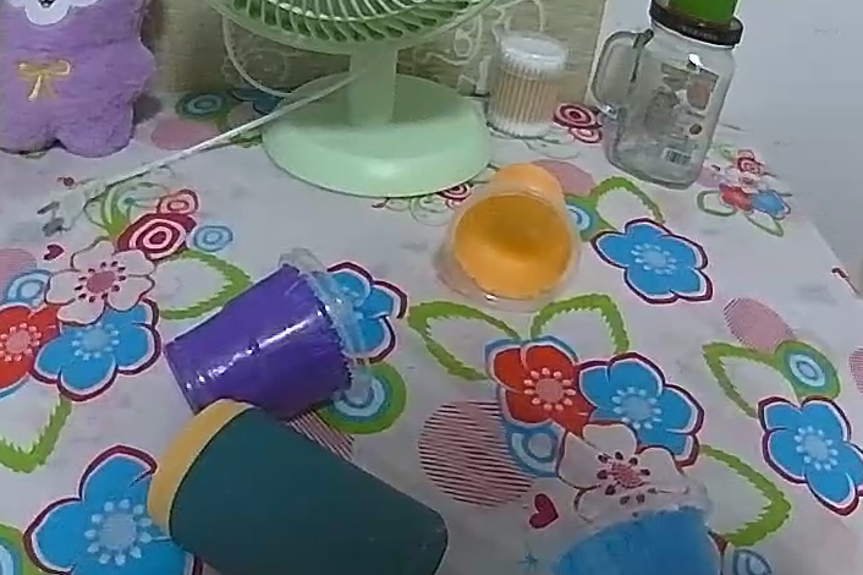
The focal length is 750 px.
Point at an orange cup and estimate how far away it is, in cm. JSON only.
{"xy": [510, 239], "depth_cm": 44.3}
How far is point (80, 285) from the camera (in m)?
0.434
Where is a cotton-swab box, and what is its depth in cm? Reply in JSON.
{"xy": [528, 80], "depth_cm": 55.3}
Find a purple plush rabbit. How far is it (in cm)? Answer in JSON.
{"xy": [70, 12], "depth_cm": 46.3}
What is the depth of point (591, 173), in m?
0.561
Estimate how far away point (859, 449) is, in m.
0.386
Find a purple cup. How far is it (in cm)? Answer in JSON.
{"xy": [259, 349], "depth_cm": 33.0}
